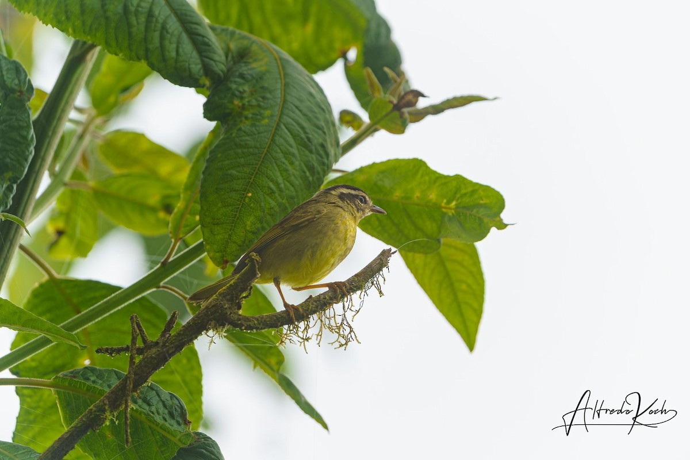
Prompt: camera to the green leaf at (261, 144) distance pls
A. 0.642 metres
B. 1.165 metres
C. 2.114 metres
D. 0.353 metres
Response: A

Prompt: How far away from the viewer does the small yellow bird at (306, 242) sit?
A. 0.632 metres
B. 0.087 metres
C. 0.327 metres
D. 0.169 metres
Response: A

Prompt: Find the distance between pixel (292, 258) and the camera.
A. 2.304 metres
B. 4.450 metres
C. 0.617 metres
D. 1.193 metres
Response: C

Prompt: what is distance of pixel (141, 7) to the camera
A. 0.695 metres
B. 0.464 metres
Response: A

